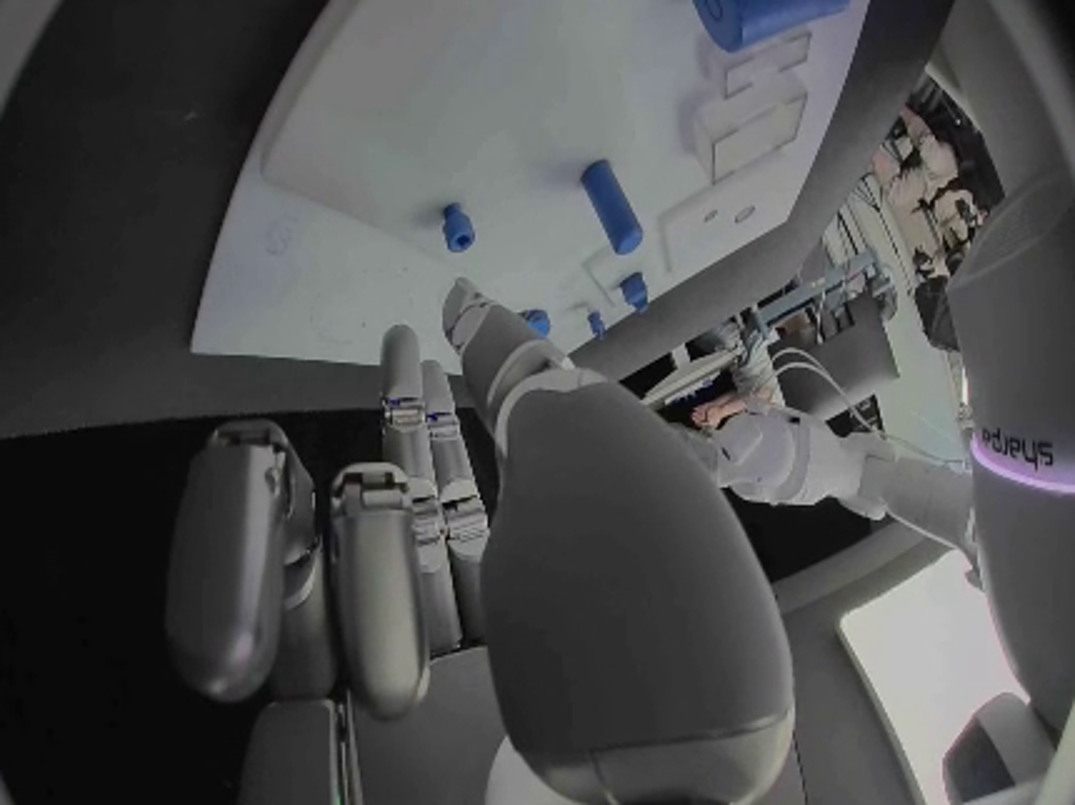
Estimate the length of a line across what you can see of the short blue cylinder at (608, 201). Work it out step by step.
Actual size ≈ 4.0 cm
Endpoints: (592, 166), (632, 250)
Size in the image = √((632 - 592)² + (250 - 166)²) = 93 px
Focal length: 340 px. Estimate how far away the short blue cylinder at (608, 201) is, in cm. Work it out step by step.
Distance = focal length × actual size / size in the image = 340 × 4.0 / 93 = 14.6 cm
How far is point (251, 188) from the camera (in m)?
0.093
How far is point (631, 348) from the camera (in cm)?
56.6
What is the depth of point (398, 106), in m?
0.091
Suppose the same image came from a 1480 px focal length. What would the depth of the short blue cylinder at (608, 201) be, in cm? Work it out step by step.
Distance = focal length × actual size / size in the image = 1480 × 4.0 / 93 = 63.7 cm
